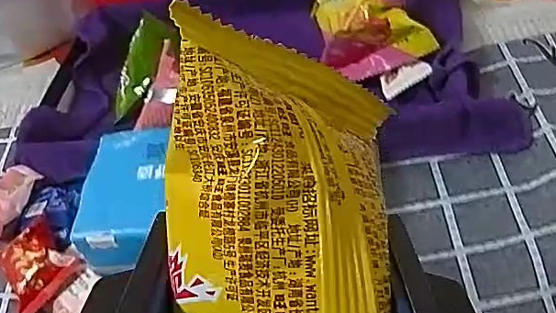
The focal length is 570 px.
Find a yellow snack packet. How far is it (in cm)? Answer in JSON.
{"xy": [275, 199], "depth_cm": 8.6}
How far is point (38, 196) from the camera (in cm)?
38.3
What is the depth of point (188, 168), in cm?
8.9
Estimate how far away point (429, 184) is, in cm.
35.0
